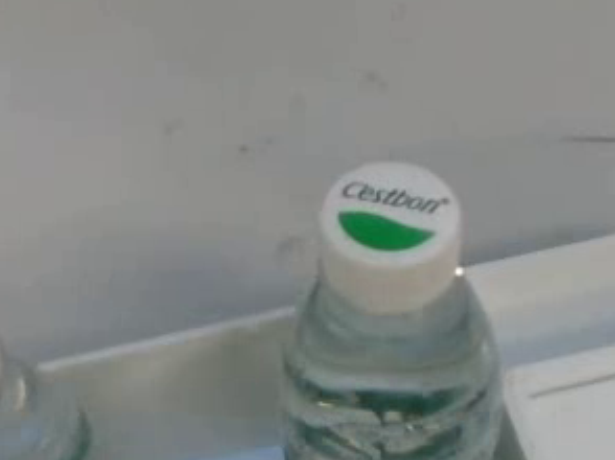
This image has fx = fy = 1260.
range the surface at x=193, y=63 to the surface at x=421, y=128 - 11.4 cm
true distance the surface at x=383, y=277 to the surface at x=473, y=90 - 30.9 cm
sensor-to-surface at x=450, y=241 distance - 27.6 cm
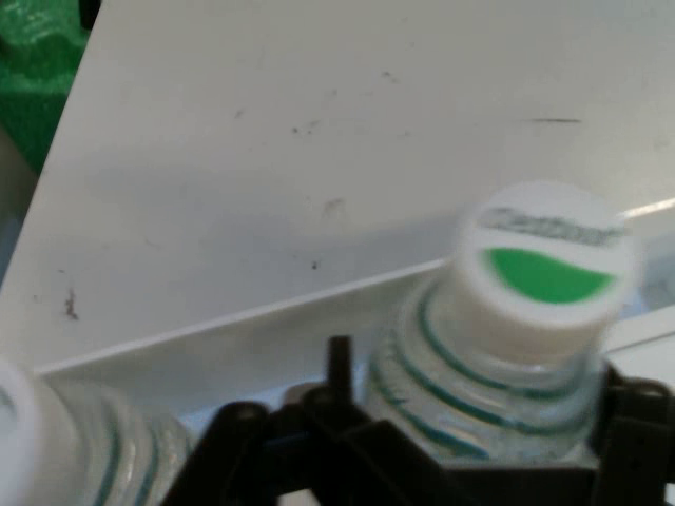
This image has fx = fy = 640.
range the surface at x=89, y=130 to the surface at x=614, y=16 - 34.1 cm
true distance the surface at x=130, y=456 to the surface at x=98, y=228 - 23.9 cm
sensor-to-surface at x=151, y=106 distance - 39.0 cm
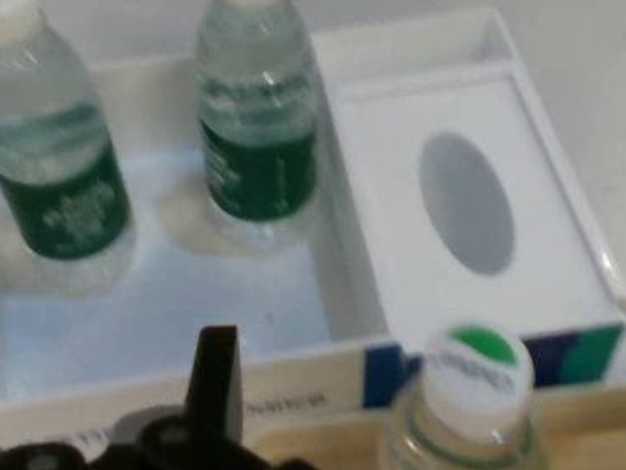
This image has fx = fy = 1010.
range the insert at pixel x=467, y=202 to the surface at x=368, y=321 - 7.7 cm
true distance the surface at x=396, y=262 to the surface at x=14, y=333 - 21.1 cm
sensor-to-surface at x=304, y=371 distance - 45.1 cm
